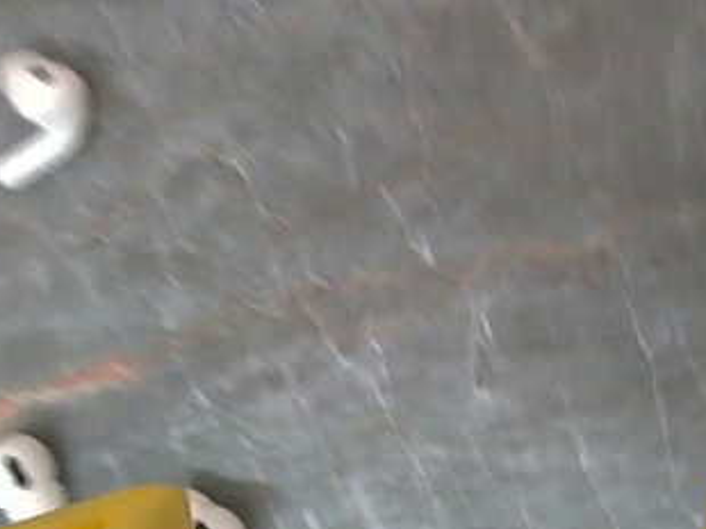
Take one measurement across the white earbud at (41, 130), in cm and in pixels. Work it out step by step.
Physical size ~ 2.8 cm
Opposite edges: (39, 175), (45, 57)
Size in pixels = sqrt((45 - 39)**2 + (175 - 57)**2) = 118 px
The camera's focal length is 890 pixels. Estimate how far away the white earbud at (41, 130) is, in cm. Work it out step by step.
Depth = focal length * physical size / size in pixels = 890 * 2.8 / 118 = 21.1 cm
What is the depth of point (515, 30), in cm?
18.2
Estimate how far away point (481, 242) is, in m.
0.183
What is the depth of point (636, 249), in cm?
17.5
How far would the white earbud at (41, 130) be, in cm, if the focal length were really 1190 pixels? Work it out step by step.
Depth = focal length * physical size / size in pixels = 1190 * 2.8 / 118 = 28.2 cm
